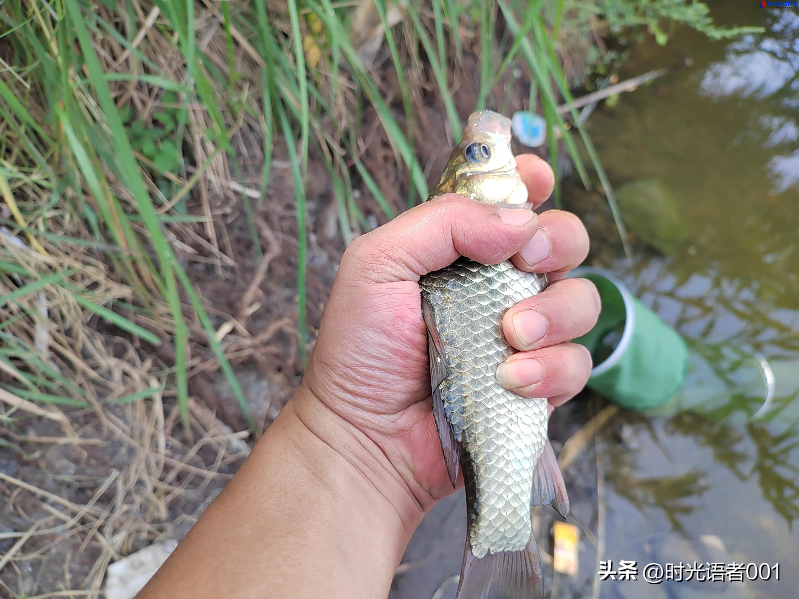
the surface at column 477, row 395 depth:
11.8 inches
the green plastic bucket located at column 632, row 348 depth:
20.9 inches
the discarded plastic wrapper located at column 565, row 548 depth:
22.1 inches
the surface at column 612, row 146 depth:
29.7 inches
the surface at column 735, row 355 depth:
25.1 inches
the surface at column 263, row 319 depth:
20.4 inches
